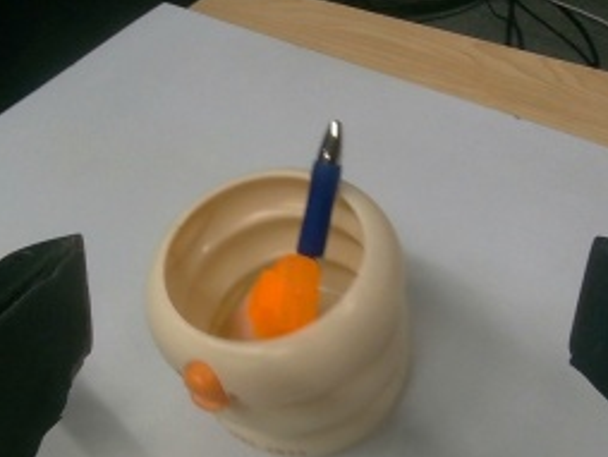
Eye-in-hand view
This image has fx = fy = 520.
Distance (the orange cap at (286, 288), the blue pen at (324, 178)) (m) = 0.05
